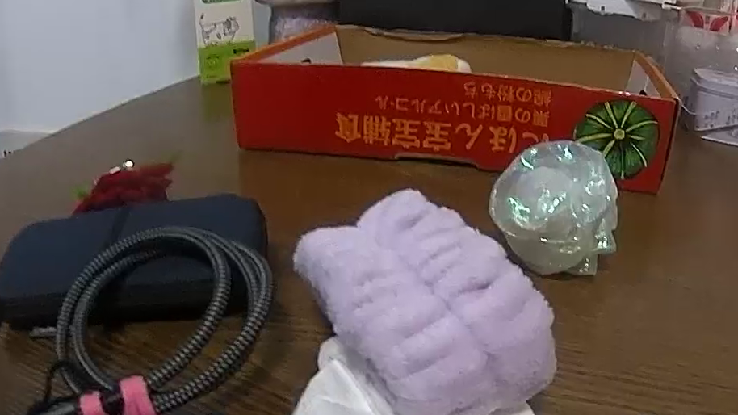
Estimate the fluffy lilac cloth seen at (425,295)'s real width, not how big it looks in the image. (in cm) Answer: 5.6
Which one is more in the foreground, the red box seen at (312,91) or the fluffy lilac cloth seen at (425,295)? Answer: fluffy lilac cloth
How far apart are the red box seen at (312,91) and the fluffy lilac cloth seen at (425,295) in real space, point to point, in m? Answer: 0.284
